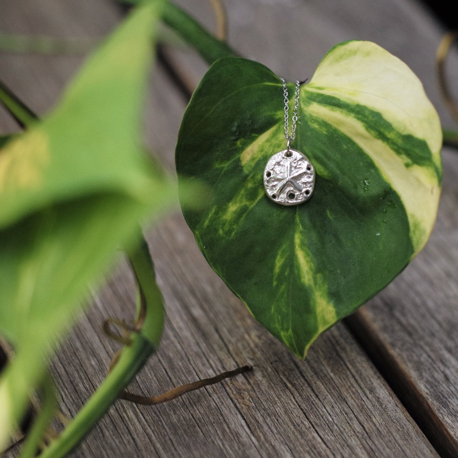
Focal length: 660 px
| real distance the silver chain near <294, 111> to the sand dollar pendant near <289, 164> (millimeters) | 17 |
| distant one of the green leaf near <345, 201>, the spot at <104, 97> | green leaf near <345, 201> |
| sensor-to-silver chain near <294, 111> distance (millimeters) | 193 |
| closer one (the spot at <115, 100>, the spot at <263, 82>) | spot at <115, 100> |
